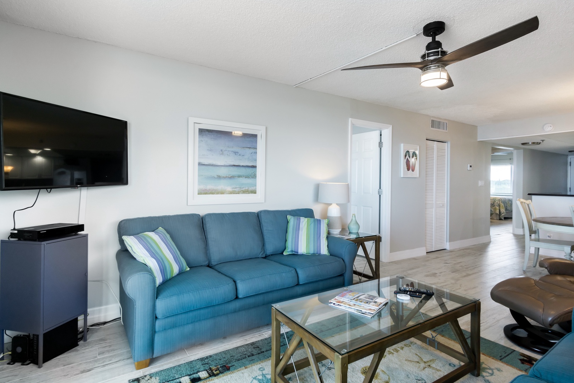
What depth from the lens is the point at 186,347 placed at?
2.22m

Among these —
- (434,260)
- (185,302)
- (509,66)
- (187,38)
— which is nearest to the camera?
(185,302)

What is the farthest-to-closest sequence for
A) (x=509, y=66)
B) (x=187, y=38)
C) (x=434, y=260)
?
(x=434, y=260), (x=509, y=66), (x=187, y=38)

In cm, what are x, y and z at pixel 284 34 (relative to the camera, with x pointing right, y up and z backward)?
(-2, 125, -249)

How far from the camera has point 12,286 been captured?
2.03 metres

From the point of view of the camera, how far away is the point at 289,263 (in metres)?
2.79

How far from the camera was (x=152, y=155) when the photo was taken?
114 inches

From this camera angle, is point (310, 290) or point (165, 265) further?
point (310, 290)

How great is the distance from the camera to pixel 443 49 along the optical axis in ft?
8.00

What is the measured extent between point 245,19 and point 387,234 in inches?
142

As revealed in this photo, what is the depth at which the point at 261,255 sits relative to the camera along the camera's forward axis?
310cm

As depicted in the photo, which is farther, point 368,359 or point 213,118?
point 213,118

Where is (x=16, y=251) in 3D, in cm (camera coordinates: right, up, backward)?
(-175, -39, -202)

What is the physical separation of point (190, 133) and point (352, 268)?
6.74 ft

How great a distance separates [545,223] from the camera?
4.16 meters

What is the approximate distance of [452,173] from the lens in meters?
5.73

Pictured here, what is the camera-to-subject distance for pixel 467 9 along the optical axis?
2.10 m

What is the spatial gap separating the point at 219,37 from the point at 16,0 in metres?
1.32

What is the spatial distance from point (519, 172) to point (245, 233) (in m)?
7.69

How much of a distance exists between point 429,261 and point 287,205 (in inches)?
101

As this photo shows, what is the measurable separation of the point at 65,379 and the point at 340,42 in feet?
10.00

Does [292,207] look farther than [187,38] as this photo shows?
Yes

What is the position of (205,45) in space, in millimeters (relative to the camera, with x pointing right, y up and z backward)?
(-701, 1254, -2686)
